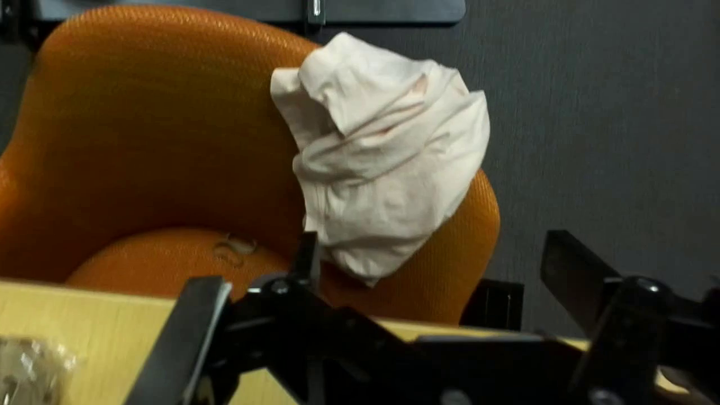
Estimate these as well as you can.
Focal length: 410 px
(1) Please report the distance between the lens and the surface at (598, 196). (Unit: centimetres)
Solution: 139.6 centimetres.
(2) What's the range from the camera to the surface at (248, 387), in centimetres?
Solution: 36.7 centimetres.
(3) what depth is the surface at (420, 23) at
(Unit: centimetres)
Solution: 46.4 centimetres.
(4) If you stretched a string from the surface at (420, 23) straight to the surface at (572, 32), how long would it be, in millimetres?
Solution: 1235 millimetres.
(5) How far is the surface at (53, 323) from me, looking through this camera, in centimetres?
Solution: 35.1 centimetres.
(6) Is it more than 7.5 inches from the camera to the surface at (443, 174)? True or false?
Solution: True.
